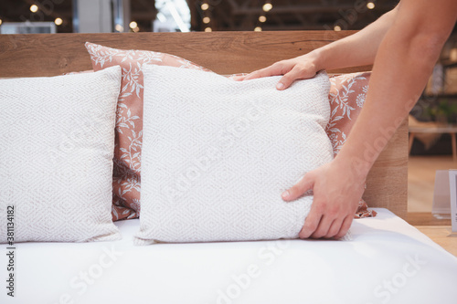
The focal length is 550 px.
Query: How broad is the decorative pillow at pixel [227, 155] in cm? Tell me briefly.
Result: Looks like 46 centimetres.
Query: Need the farther of the decorative pillow at pixel [227, 155] and the pink floral pillow at pixel [130, 120] from the camera. Tell me briefly.
Result: The pink floral pillow, I'd say.
Query: How far is the decorative pillow at pixel [227, 155] away from the pink floral pillow at pixel [130, 120] in cm? Tell me briefly.
Result: About 33 centimetres.
